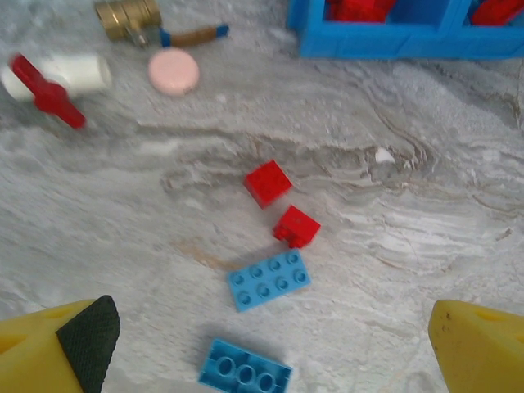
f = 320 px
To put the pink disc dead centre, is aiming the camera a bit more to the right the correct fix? no
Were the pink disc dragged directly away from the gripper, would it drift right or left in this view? left
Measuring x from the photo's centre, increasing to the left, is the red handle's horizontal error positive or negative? positive
